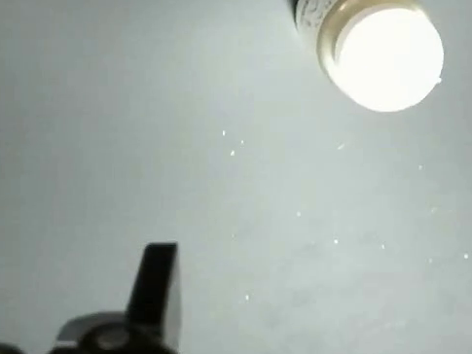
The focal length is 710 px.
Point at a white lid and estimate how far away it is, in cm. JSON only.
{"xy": [382, 68], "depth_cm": 27.9}
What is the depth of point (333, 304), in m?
0.46
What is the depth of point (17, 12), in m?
0.37
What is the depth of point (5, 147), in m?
0.40
